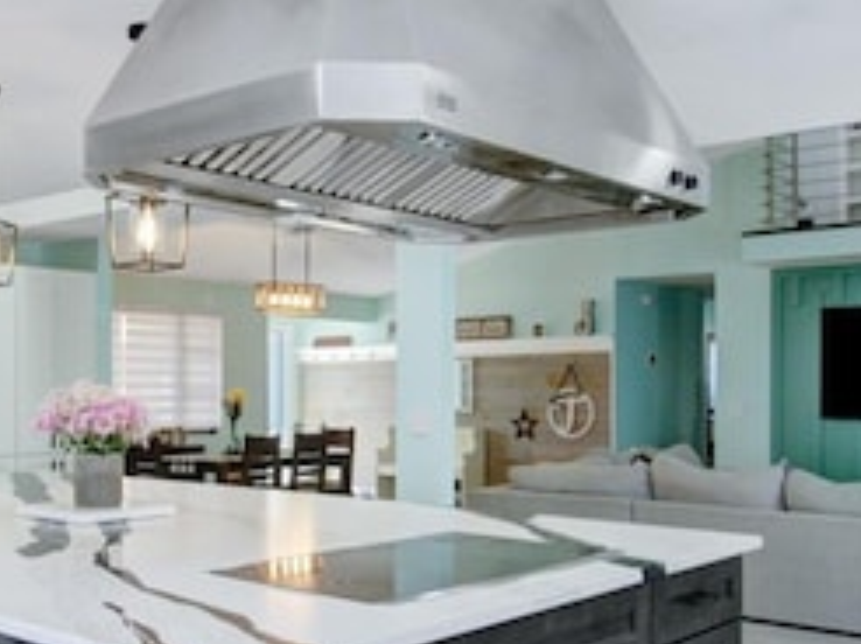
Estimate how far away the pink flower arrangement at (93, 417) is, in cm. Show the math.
Endpoints: (37, 417), (150, 420)
Actual size ~ 34.4 cm
Size in the image = sqrt((150 - 37)**2 + (420 - 417)**2) = 113 px
Focal length ~ 1110 px
Depth = focal length * actual size / size in the image = 1110 * 34.4 / 113 = 337.9 cm
